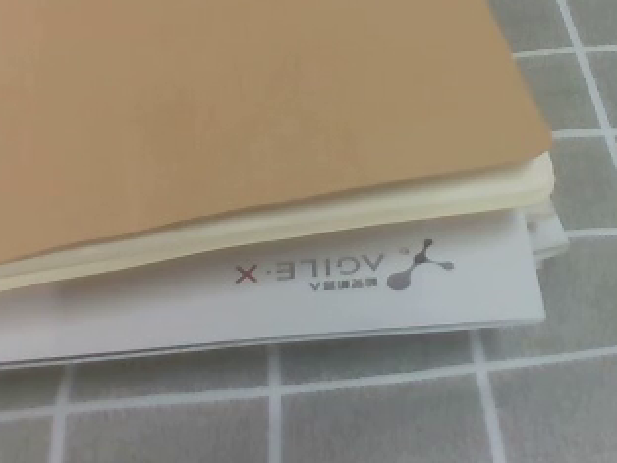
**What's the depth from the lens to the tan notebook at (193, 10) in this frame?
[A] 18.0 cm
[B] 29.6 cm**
[B] 29.6 cm

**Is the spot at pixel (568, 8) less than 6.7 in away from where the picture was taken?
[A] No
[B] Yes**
[A] No

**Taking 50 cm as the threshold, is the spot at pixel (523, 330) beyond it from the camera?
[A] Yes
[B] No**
[B] No

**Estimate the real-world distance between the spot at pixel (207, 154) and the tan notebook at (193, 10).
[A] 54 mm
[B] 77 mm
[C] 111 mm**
[A] 54 mm

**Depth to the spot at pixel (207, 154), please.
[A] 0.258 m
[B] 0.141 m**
[A] 0.258 m

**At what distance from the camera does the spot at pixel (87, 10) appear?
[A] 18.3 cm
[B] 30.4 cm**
[B] 30.4 cm

